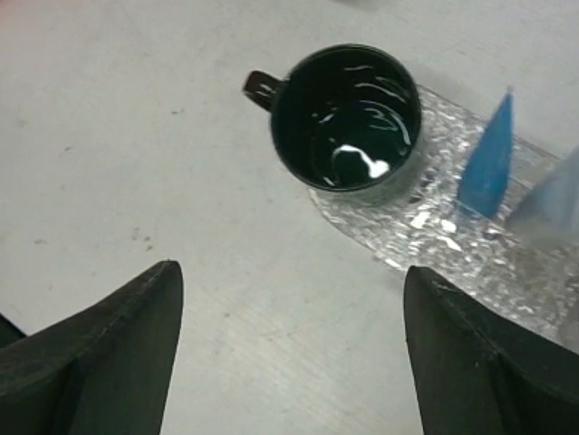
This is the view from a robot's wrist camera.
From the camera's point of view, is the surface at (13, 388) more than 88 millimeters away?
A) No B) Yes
A)
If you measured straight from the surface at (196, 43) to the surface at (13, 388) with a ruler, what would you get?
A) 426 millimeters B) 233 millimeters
A)
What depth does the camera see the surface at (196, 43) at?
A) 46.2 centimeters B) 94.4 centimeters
A)
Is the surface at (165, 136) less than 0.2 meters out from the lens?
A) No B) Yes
A)
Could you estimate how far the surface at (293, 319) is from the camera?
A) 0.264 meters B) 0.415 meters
B)
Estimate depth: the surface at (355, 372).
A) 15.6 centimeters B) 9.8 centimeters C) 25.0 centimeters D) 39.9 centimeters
D)
